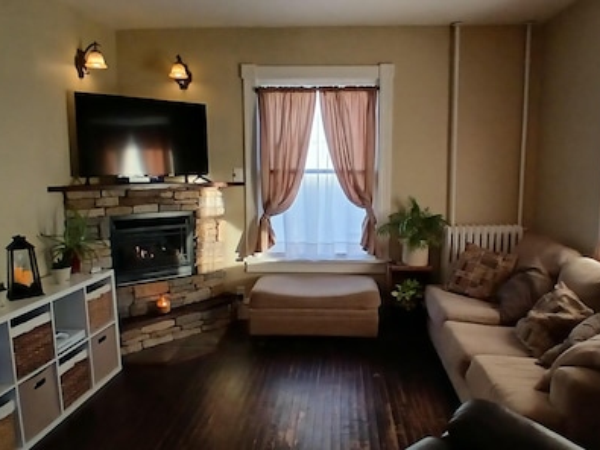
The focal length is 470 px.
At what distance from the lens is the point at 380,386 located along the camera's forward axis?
3036 millimetres

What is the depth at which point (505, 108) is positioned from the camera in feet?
13.3

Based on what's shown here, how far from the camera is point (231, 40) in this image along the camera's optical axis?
4156mm

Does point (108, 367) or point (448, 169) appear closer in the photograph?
point (108, 367)

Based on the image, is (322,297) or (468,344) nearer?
(468,344)

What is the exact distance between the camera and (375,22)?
3922 mm

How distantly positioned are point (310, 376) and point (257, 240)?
149 cm

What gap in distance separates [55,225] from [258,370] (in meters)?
1.78

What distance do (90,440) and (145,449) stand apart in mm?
349

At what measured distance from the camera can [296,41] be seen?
4109 millimetres

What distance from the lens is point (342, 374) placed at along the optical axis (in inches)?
127

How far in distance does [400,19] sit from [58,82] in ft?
8.72

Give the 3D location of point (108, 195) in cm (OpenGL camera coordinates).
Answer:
(-144, 22, -365)

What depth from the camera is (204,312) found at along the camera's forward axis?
404cm

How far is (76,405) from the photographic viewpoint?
9.52ft

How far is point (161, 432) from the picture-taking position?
2.60 m

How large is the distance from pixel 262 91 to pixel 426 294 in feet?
7.33

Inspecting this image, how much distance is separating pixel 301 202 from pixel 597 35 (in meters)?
2.60

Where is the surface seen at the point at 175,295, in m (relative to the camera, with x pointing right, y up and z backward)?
(-1.03, -0.59, -3.99)

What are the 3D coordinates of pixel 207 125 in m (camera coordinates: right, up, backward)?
(-0.82, 0.88, -4.25)

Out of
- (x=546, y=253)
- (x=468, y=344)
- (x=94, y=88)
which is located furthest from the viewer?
(x=94, y=88)

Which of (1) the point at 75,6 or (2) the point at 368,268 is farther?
(2) the point at 368,268

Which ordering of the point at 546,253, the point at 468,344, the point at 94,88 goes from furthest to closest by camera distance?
the point at 94,88
the point at 546,253
the point at 468,344
